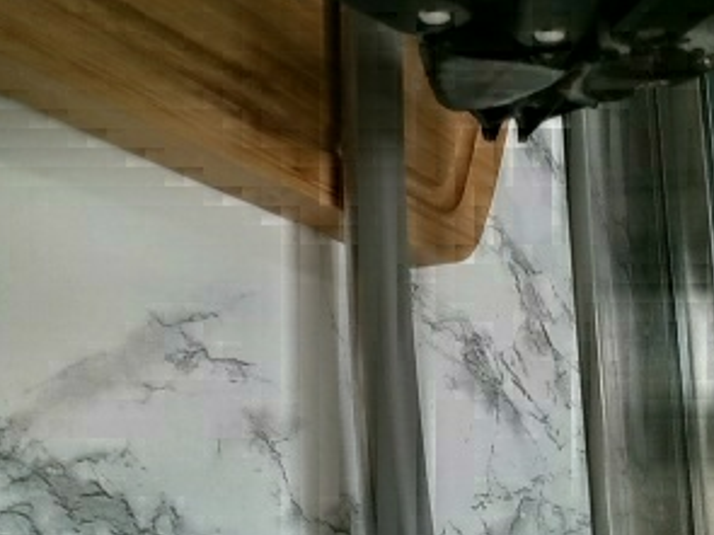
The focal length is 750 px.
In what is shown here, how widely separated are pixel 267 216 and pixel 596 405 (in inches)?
7.59

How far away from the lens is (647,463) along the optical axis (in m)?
0.323

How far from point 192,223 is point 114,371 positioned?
4.2 cm

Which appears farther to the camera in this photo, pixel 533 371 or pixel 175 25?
pixel 533 371

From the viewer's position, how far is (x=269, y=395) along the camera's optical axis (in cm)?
20.7

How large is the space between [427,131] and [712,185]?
157mm

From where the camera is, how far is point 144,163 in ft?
0.612

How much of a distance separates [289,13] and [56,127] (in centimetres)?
6.7

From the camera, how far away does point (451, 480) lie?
259 mm

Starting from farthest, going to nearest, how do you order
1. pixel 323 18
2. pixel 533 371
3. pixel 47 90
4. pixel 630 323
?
pixel 630 323
pixel 533 371
pixel 323 18
pixel 47 90

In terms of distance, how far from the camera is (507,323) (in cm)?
29.2

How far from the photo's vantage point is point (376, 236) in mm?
193

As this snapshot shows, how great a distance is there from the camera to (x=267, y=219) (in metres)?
0.212

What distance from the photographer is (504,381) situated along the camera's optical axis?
0.287 m

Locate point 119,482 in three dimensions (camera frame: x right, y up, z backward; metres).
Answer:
(-0.055, -0.050, -0.175)

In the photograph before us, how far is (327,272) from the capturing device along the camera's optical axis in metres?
0.226

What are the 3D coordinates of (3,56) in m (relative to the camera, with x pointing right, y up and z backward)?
(-0.069, 0.041, -0.148)

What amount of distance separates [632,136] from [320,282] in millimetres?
191

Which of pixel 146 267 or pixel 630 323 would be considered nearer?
pixel 146 267

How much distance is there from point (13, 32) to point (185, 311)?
7.5 centimetres

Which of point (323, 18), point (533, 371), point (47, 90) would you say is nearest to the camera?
point (47, 90)

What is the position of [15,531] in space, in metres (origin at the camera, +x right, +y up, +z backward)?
(-0.071, -0.055, -0.159)
